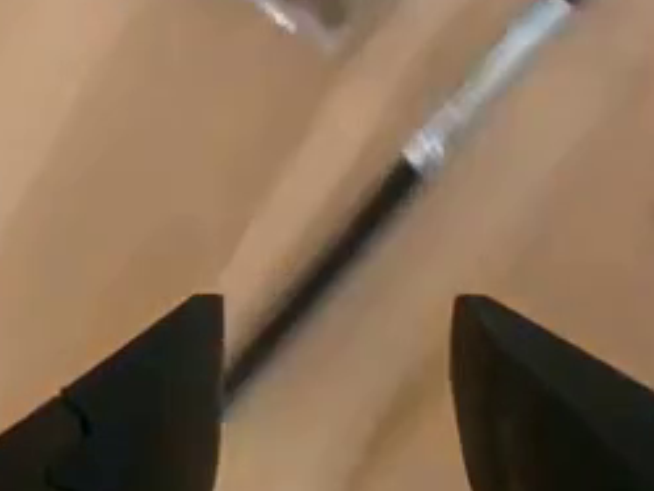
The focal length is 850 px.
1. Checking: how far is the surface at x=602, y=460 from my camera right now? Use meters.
0.071 m
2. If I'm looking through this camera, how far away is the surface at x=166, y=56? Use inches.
6.7 in
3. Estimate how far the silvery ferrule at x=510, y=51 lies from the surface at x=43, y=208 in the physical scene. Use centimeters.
10.0 cm
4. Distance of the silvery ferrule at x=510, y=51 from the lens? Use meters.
0.155 m
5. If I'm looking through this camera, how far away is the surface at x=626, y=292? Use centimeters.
15.4 cm
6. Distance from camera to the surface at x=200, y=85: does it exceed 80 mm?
yes
